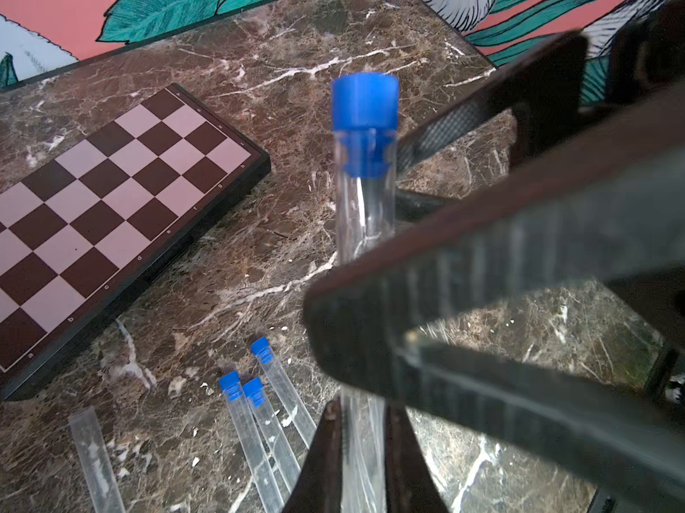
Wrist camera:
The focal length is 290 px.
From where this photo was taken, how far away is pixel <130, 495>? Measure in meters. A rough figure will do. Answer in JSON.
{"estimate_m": 0.23}
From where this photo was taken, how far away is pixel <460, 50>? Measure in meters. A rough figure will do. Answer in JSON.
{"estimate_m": 0.48}
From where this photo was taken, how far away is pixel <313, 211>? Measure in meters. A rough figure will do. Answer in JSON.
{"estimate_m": 0.34}
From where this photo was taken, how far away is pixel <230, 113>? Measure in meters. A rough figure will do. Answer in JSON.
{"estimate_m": 0.37}
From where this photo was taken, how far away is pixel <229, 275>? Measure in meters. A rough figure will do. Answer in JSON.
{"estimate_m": 0.30}
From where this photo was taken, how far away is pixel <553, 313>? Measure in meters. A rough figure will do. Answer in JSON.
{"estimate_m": 0.33}
